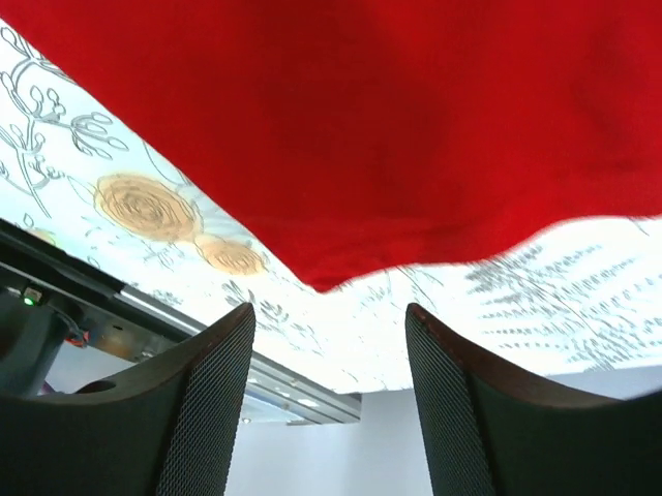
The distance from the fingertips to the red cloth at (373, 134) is 6.4 centimeters.
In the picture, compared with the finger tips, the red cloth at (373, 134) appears higher.
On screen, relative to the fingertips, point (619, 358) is lower.
